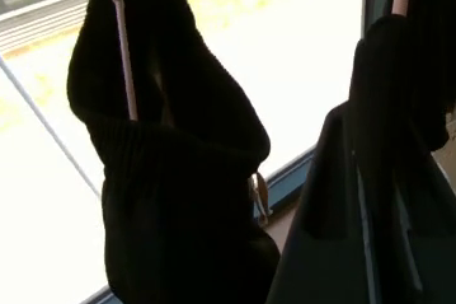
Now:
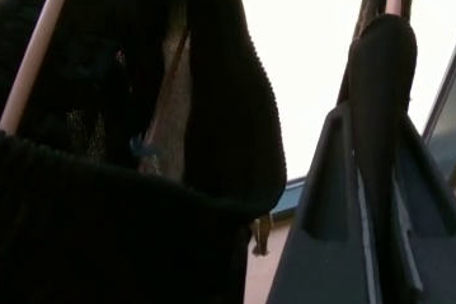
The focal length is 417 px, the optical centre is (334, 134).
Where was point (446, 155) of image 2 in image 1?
hidden
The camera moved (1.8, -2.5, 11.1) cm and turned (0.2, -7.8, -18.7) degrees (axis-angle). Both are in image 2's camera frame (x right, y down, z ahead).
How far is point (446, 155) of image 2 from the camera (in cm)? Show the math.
Match in image 1: hidden, so can't triangulate
Depth by eye ≈ 141.8 cm
